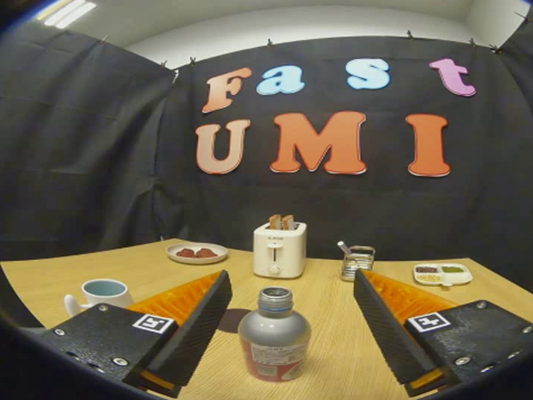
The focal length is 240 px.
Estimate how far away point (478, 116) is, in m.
0.69
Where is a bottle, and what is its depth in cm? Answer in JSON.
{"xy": [275, 334], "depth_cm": 17.8}
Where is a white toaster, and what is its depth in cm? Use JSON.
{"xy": [279, 249], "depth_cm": 59.6}
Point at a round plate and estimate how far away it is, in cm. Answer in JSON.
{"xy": [197, 253], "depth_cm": 81.4}
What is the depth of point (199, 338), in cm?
8.5
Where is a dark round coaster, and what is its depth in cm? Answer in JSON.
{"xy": [232, 321], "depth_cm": 37.2}
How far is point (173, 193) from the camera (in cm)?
113.2
